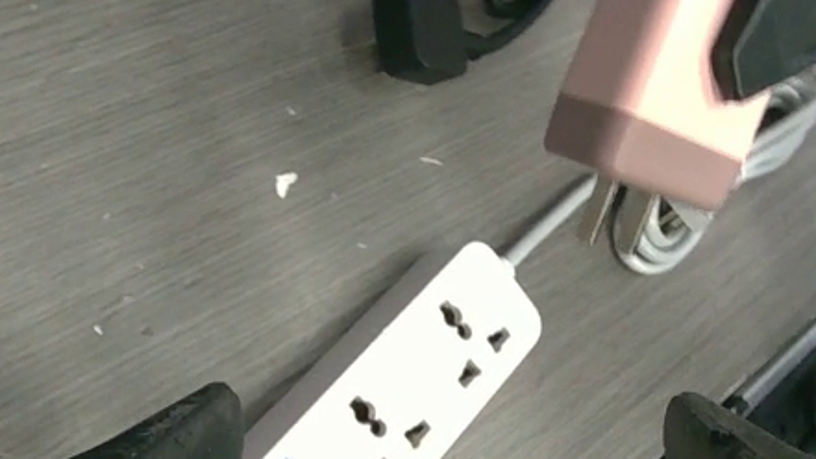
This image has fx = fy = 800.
[request] To drag the plug at (655, 86) toward the centre of the photo, which way should it be pulled, left or right?
[reply] left
[request] Counting items across the picture from one side, which side, right or left, should you count from for the plug at (655, 86) to be counted after the strip at (383, 435)?
[reply] left
[request] In a camera frame with z pointing forward, is the z-offset from the strip at (383, 435) to the plug at (655, 86) negative or positive?
[reply] negative
[request] Making a collage where they overlap and the real depth order is kept, which of the plug at (655, 86) or the strip at (383, 435) goes behind?
[reply] the strip
